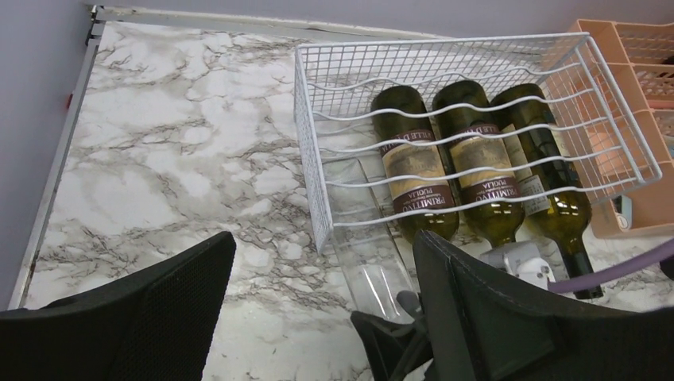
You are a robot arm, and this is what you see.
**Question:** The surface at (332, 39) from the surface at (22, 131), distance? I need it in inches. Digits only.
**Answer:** 17.5

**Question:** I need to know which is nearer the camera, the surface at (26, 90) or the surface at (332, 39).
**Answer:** surface at (26, 90)

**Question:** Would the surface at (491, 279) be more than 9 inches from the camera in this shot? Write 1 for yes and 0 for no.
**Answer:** 0

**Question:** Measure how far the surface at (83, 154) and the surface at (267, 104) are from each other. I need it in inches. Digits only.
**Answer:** 9.7

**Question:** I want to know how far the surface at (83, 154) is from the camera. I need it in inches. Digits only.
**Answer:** 17.3

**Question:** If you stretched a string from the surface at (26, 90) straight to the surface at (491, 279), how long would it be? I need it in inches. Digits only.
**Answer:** 22.2

